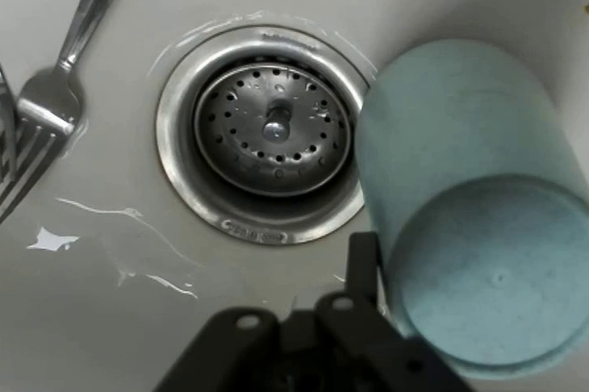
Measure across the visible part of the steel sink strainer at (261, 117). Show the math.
Real size ≈ 12.1 cm
Edges: (256, 242), (265, 26)
Size in the image = √((265 - 256)² + (242 - 26)²) = 216 px
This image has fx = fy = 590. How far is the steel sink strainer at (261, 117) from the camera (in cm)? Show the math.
Distance from the camera = focal length · real size / size in the image = 590 · 12.1 / 216 = 33.1 cm
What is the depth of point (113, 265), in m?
0.341
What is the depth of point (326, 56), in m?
0.299
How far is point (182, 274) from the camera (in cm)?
34.7
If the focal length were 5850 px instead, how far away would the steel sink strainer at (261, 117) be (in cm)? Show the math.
Distance from the camera = focal length · real size / size in the image = 5850 · 12.1 / 216 = 327.7 cm
